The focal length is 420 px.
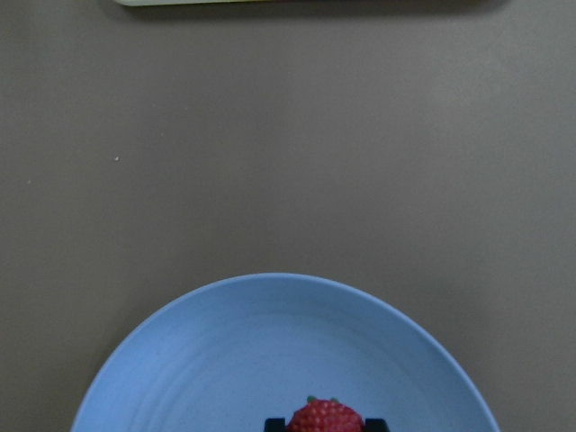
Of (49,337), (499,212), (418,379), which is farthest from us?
(49,337)

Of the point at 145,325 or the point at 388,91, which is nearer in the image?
the point at 145,325

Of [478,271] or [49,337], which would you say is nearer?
[478,271]

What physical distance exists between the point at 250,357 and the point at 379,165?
13.9 cm

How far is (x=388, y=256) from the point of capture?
24.6 cm

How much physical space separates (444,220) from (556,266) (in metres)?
0.07

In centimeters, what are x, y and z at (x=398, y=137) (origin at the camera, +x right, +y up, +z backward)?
(6.8, 4.8, -26.0)

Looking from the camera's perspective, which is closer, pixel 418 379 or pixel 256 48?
pixel 418 379

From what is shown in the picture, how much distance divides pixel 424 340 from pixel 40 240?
25.0cm

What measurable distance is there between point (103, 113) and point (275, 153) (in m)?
0.13

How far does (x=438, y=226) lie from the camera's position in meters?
0.24

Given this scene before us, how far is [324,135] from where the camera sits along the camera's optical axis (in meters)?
0.27

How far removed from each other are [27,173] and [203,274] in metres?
0.15

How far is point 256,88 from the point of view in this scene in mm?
282

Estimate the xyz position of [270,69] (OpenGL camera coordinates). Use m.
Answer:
(-0.013, 0.099, -0.284)

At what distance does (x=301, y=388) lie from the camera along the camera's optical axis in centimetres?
23.3

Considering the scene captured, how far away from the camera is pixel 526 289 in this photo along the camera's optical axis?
231 millimetres

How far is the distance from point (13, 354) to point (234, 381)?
0.15m

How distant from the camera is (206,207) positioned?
0.27 metres

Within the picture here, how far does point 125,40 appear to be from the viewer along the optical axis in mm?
306

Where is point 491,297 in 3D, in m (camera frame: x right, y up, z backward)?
(0.113, -0.046, -0.233)

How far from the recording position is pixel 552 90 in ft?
0.83

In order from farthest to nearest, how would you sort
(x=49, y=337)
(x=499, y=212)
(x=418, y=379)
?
1. (x=49, y=337)
2. (x=499, y=212)
3. (x=418, y=379)
